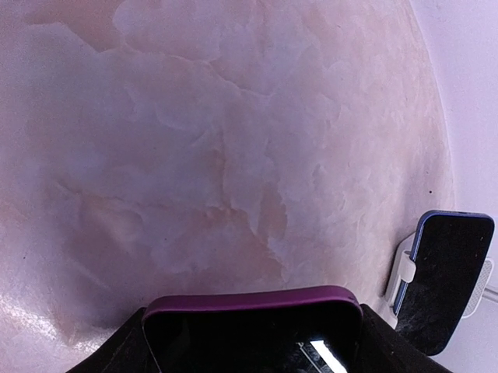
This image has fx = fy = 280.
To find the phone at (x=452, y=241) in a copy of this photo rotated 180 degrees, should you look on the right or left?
left

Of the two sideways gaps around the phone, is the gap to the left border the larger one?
yes

